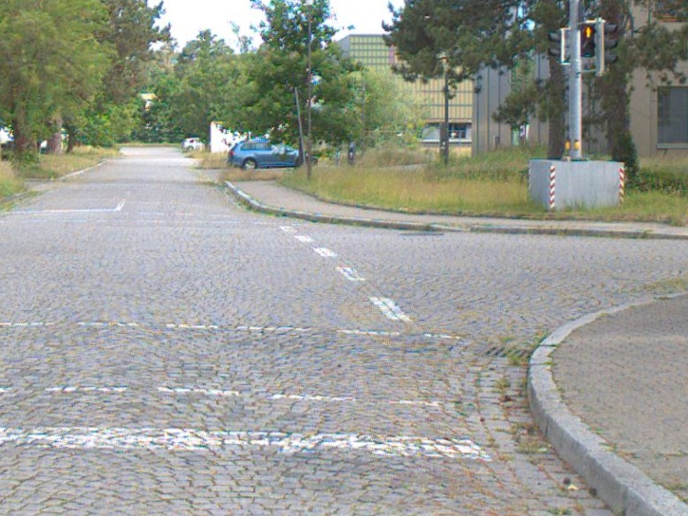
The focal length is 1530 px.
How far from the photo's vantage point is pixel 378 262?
60.8 feet

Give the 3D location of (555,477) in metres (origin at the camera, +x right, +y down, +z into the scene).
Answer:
(0.99, 0.99, 7.48)

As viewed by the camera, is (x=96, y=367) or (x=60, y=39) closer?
(x=96, y=367)

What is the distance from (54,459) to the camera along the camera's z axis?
7.48 m

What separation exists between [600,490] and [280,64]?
47538mm

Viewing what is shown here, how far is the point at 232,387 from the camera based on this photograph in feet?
31.8

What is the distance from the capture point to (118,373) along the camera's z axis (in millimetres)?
10093

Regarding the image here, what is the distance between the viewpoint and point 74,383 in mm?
9604

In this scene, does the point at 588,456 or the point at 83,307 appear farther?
the point at 83,307

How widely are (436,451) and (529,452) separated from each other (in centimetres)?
54

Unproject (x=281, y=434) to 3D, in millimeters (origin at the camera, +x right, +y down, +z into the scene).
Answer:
(-340, 900, 8298)

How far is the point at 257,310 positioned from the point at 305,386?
3.77 meters

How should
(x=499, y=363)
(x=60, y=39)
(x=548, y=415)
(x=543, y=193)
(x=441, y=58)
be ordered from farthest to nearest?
(x=60, y=39) → (x=441, y=58) → (x=543, y=193) → (x=499, y=363) → (x=548, y=415)

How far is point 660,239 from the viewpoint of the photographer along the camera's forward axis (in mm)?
23598

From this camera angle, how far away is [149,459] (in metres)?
7.57

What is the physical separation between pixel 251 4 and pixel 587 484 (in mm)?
48756

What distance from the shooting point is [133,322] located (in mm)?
12406

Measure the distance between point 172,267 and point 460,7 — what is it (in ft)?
90.8

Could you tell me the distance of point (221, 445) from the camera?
792cm

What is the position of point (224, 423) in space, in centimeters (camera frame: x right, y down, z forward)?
(-67, 88, 854)

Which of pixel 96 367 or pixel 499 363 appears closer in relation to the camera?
pixel 96 367

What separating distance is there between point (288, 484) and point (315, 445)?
97 centimetres

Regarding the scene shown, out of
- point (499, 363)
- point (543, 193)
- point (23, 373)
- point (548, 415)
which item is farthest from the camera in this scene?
point (543, 193)
